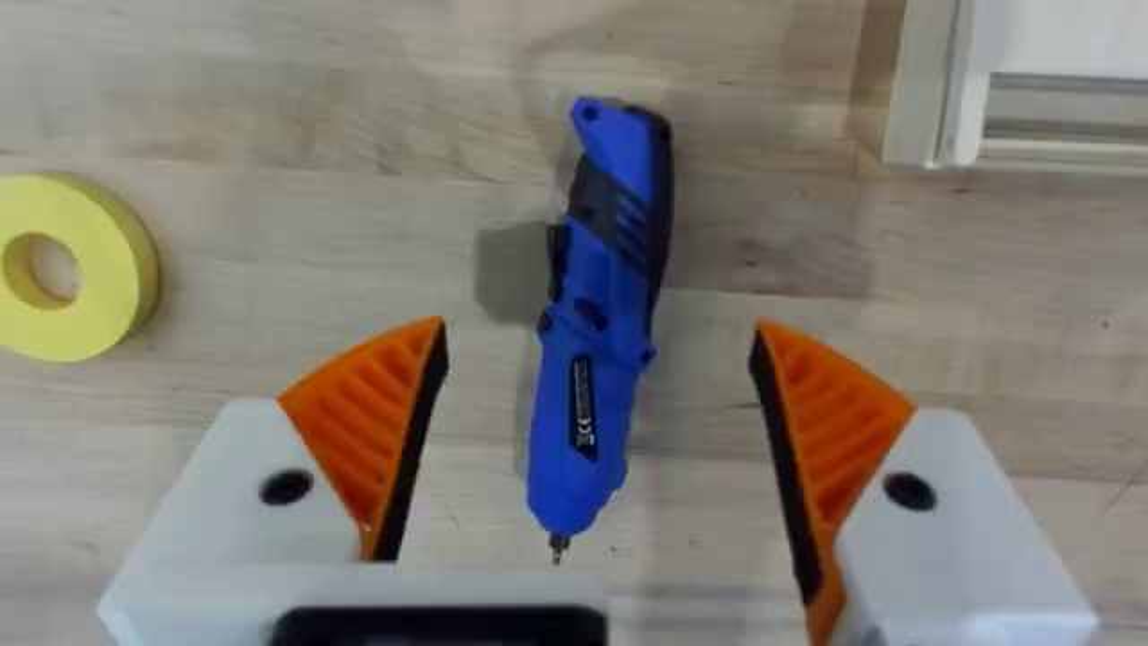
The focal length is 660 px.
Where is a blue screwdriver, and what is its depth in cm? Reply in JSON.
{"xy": [601, 341], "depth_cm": 29.5}
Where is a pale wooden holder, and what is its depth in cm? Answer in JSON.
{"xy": [1005, 81], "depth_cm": 25.0}
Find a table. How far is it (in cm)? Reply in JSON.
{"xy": [269, 90], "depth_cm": 30.7}
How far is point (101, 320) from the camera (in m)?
0.317
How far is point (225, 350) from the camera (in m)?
0.336
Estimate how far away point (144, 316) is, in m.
0.324
